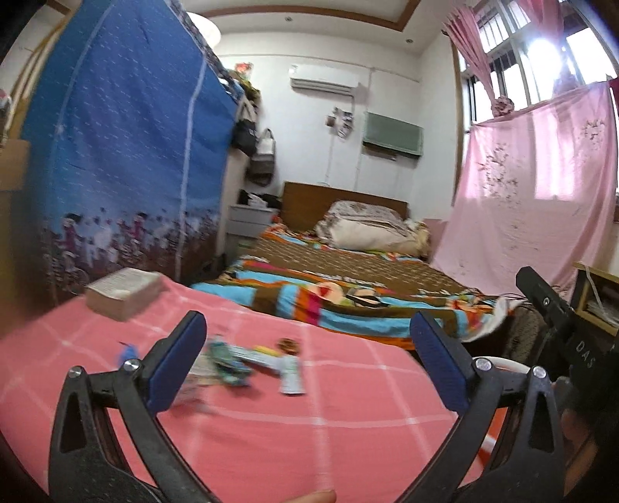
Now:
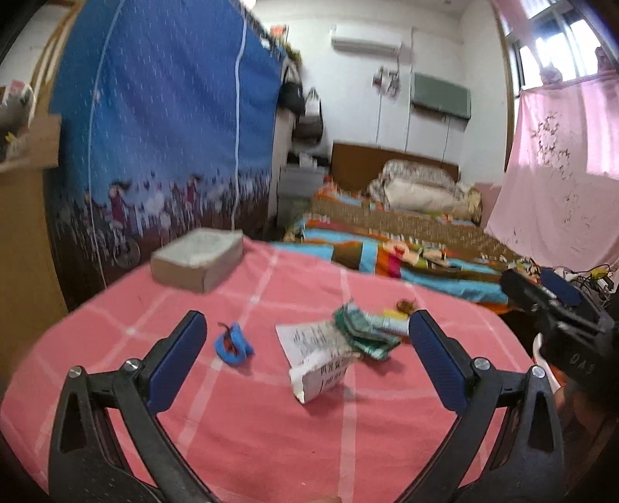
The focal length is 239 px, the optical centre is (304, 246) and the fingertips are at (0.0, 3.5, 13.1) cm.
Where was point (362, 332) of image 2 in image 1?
[223, 361]
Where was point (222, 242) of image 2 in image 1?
[142, 280]
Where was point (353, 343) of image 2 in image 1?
[217, 370]
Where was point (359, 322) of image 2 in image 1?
[222, 354]
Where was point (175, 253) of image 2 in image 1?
[103, 286]
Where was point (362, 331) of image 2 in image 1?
[225, 360]
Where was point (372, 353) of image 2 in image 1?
[227, 380]
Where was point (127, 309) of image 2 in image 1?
[65, 327]
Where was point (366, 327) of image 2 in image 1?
[228, 358]
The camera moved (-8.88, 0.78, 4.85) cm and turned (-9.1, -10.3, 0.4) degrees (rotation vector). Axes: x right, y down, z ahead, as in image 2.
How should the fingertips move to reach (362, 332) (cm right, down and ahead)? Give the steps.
Same point in image 1: (223, 361)
Lens distortion: too large to triangulate
Estimated depth ≈ 18.7 cm
Right of the camera ≈ 4.9 cm
Down from the camera ≈ 7.2 cm
From the fingertips = (right, down, depth) - fingertips = (4.9, 7.2, 18.7) - (0.0, 3.5, 13.1) = (4.9, 3.7, 5.6) cm
Would closing now pinch that exact spot? no
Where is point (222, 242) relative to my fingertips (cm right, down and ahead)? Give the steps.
Same point in image 1: (142, 280)
Lens distortion: too large to triangulate
Estimated depth ≈ 32.0 cm
Right of the camera ≈ -11.5 cm
Down from the camera ≈ -0.6 cm
From the fingertips = (right, down, depth) - fingertips = (-11.5, -0.6, 32.0) - (0.0, 3.5, 13.1) = (-11.5, -4.1, 18.9) cm
Would closing now pinch that exact spot? no
